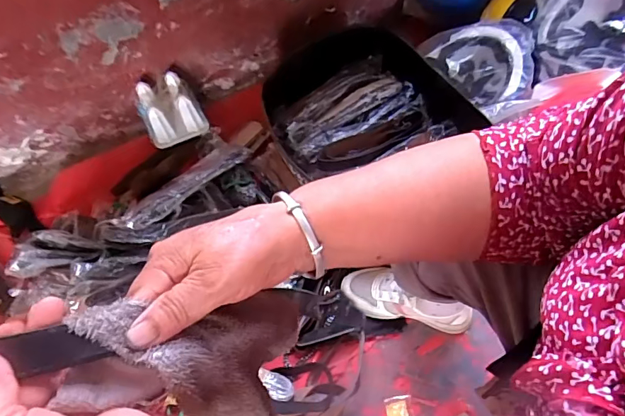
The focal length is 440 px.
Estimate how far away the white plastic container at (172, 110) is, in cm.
93.6
